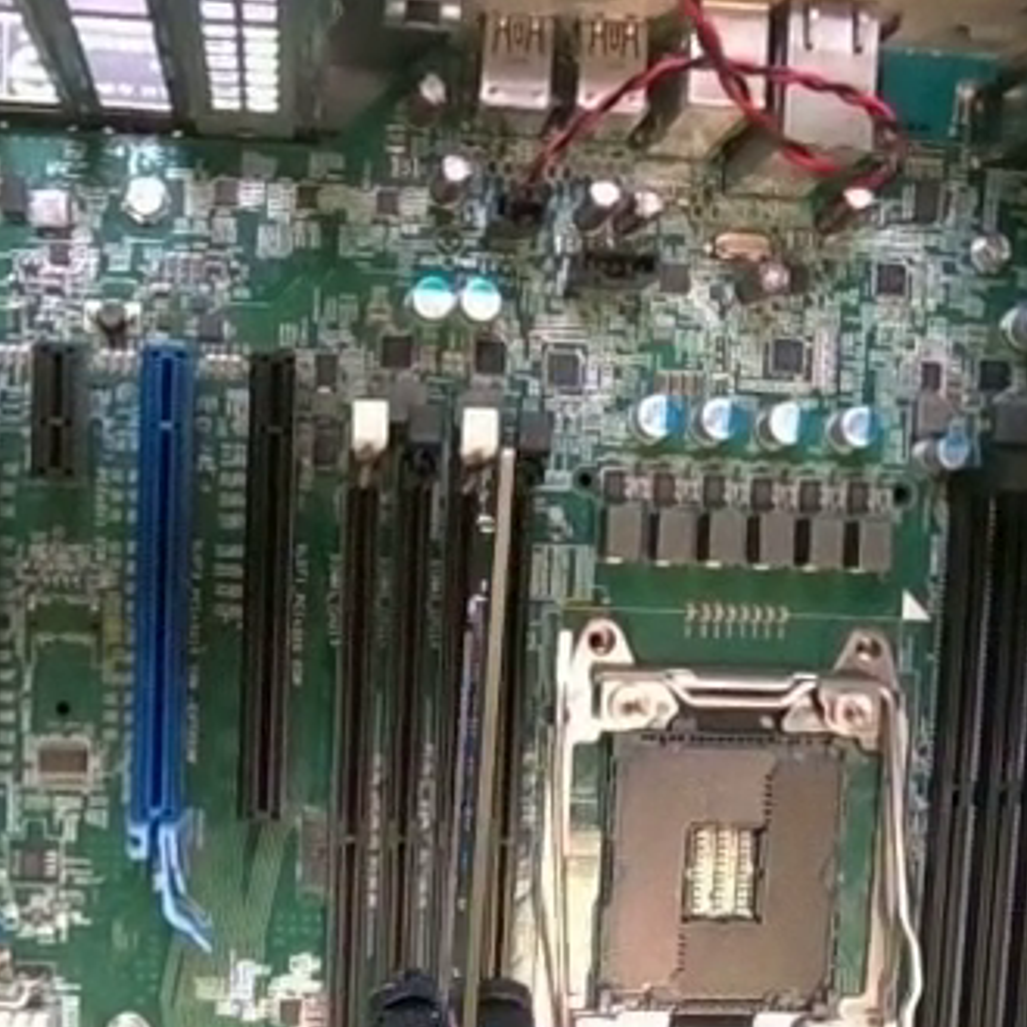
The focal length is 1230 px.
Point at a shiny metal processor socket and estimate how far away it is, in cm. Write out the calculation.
Position in the image: (729, 826)
Edges: (547, 839), (898, 844)
Apparent span = √((898 − 547)² + (844 − 839)²) = 351 px
Physical span ≈ 7.6 cm
Depth = focal length × physical span ÷ apparent span = 1230 × 7.6 ÷ 351 = 26.6 cm
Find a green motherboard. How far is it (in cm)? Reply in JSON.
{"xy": [79, 704], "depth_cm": 24.3}
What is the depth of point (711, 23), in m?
0.211
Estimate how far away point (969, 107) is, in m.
0.242
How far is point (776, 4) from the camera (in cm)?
21.4
